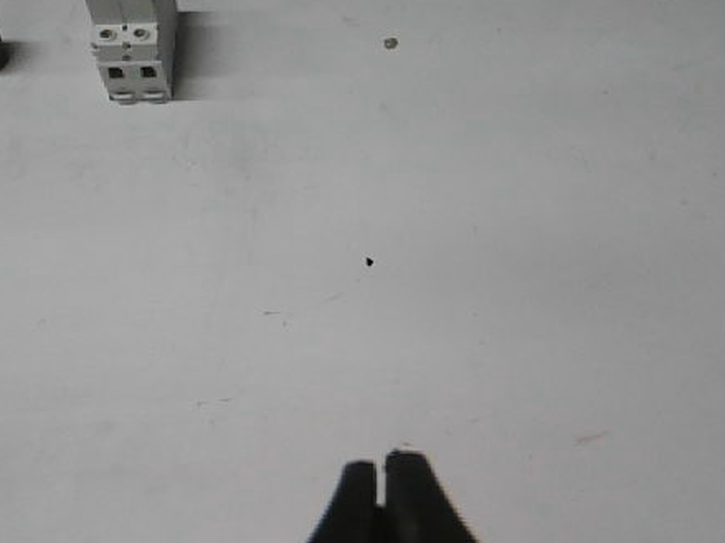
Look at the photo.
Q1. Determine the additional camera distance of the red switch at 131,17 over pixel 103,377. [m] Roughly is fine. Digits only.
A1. 0.07

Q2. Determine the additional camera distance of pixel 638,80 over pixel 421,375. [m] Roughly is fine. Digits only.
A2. 0.11

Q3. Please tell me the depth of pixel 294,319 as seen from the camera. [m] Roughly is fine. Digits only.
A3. 0.40

